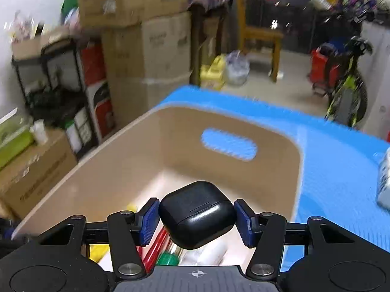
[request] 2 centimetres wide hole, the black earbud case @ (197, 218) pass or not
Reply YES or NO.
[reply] NO
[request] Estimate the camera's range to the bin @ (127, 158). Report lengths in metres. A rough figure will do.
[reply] The bin @ (127, 158) appears at a camera distance of 0.28 metres.
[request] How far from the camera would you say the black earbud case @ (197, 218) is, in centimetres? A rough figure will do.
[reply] The black earbud case @ (197, 218) has a depth from the camera of 12 centimetres.
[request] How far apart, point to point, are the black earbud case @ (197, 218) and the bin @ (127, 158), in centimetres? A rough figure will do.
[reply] The distance of the black earbud case @ (197, 218) from the bin @ (127, 158) is about 19 centimetres.
